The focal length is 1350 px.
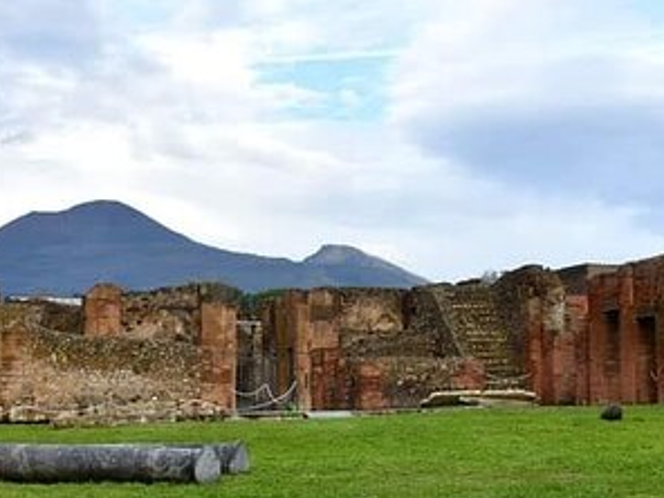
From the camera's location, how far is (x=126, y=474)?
1282 centimetres

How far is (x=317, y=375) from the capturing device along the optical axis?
120 ft

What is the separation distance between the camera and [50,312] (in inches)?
1525

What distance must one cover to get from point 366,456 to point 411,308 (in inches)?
1140

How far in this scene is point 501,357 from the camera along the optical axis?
125ft

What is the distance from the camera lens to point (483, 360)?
37.4 m

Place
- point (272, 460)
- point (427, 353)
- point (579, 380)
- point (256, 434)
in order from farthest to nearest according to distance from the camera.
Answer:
1. point (427, 353)
2. point (579, 380)
3. point (256, 434)
4. point (272, 460)

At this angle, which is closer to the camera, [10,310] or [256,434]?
[256,434]

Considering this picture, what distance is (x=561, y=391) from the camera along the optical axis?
31856mm

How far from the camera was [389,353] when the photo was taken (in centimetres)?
3811

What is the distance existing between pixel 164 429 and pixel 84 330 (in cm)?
1664

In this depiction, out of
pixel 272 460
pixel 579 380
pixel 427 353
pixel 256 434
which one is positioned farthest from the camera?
pixel 427 353

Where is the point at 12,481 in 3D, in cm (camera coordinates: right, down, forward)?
(-315, 229, 1331)

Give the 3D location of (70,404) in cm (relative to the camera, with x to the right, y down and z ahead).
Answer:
(-573, 343, 2964)

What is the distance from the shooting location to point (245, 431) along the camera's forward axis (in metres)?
20.6

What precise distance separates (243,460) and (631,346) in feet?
56.4

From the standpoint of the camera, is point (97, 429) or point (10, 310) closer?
point (97, 429)

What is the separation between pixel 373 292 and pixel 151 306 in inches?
305

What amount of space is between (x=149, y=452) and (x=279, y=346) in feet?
97.8

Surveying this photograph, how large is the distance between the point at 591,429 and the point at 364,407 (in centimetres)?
1503

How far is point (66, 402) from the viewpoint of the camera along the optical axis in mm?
29572

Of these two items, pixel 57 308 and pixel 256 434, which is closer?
pixel 256 434

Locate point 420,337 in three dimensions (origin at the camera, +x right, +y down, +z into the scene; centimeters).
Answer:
(259, 259, 3920)
